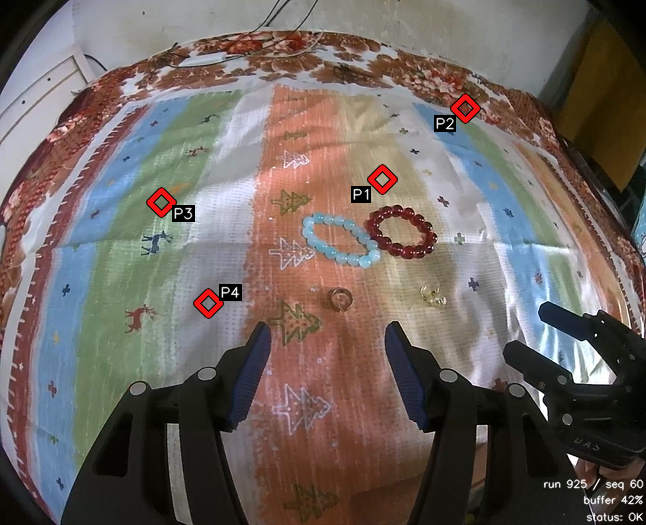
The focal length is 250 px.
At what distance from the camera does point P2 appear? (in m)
0.528m.
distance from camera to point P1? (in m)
0.295m.
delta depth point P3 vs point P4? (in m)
0.044m.
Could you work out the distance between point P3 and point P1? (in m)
0.269m.
